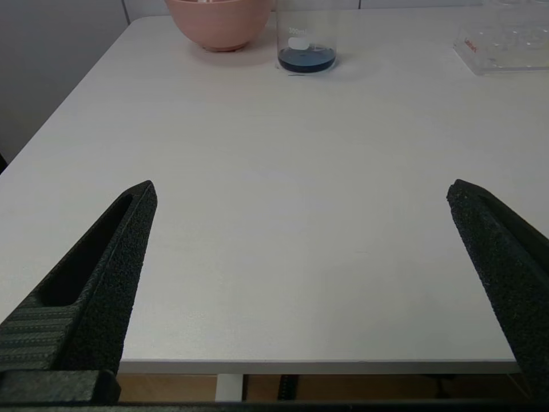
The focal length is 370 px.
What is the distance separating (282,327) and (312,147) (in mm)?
180

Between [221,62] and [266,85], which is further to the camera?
[221,62]

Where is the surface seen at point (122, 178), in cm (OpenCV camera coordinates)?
(-13.6, -2.4, 32.9)

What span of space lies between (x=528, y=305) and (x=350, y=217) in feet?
0.664

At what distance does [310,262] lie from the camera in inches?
10.08

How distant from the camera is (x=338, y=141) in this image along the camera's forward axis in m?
0.352

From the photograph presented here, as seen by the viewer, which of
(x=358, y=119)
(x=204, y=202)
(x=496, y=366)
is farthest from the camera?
(x=358, y=119)

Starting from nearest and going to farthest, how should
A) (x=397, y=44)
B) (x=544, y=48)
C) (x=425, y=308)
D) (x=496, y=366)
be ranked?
(x=496, y=366) < (x=425, y=308) < (x=544, y=48) < (x=397, y=44)

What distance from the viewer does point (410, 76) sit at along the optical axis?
435mm

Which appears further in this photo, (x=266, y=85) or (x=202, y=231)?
(x=266, y=85)

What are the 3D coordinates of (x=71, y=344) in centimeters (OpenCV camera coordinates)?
(-3.8, 2.6, 6.8)

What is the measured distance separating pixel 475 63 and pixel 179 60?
14.86 inches

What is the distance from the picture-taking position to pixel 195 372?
21.5 cm

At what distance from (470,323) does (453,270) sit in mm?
38

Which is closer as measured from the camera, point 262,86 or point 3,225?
point 3,225

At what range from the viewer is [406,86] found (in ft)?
1.379

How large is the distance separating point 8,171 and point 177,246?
202 millimetres

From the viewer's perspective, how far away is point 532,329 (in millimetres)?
80

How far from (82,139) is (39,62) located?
1.597ft

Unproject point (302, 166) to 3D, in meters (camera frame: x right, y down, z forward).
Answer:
(0.025, -0.035, 0.328)

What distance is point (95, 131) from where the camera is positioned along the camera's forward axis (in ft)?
1.261

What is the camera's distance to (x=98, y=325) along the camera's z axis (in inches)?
3.09

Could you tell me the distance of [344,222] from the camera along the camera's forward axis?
0.280m
